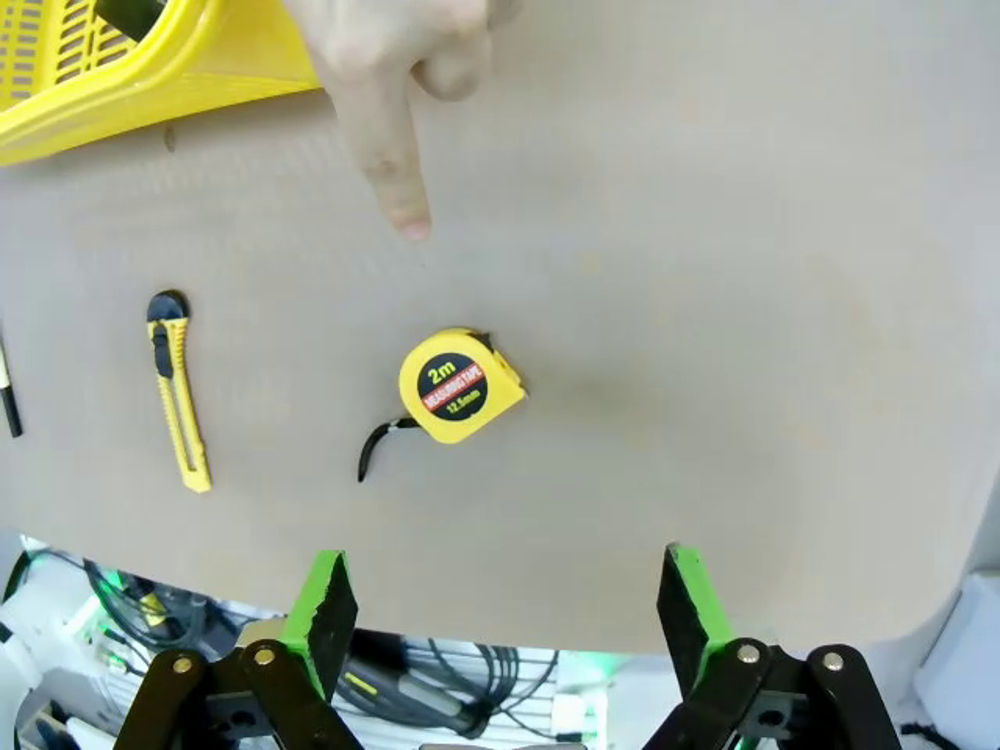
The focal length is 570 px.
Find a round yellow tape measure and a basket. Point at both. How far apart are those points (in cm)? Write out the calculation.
Round yellow tape measure: pixel (460, 383), depth ≈ 30.6 cm
Basket: pixel (78, 85), depth ≈ 11.4 cm
Offset in the image plane ≈ 13.2 cm
Depth offset = 30.6 - 11.4 = 19.2 cm
Total distance = sqrt(offset in the image plane^2 + depth offset^2) = sqrt(13.2^2 + 19.2^2) = 23.3 cm
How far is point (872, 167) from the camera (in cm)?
25.9
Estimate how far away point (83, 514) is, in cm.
41.5
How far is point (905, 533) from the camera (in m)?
0.321
